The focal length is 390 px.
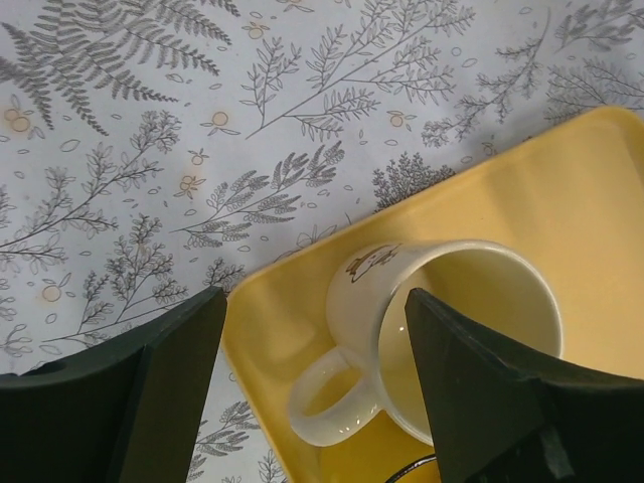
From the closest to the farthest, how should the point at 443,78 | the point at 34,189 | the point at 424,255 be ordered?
1. the point at 424,255
2. the point at 34,189
3. the point at 443,78

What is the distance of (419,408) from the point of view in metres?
0.155

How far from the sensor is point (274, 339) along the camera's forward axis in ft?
0.747

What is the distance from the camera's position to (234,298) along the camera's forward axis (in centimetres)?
21.6

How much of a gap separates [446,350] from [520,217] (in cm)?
18.3

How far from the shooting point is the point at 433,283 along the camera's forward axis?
23.9 centimetres

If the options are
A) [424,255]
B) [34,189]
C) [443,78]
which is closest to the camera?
[424,255]

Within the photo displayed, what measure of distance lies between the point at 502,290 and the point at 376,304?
70mm

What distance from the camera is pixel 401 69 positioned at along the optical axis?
244mm

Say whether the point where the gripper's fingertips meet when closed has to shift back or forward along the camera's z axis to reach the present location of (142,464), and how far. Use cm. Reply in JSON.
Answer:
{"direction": "back", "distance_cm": 6.6}

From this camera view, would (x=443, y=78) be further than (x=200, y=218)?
Yes

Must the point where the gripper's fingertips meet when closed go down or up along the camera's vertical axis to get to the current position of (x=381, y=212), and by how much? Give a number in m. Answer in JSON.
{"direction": "up", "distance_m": 0.039}

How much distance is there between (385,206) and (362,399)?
0.125m

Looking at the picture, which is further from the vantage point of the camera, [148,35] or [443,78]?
[443,78]

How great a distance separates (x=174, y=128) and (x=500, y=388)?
213 mm

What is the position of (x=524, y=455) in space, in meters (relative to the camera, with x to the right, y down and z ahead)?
(0.035, 0.036, 0.067)

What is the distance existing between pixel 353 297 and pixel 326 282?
5.8 cm

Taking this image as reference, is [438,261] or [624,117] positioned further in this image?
[624,117]

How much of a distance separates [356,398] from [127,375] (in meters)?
0.100

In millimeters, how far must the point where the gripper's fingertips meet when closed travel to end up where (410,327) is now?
38

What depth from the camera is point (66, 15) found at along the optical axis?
214 mm

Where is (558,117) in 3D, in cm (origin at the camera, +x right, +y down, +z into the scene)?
(15.9, -8.8, 26.2)

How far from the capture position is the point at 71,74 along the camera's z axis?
0.702 feet

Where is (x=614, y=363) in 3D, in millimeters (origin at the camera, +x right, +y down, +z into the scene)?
(199, 80, 266)

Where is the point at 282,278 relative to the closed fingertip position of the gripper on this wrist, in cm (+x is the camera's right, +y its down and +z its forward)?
(-2.1, -0.1, 7.8)

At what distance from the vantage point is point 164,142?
222mm

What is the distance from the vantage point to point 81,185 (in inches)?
8.45
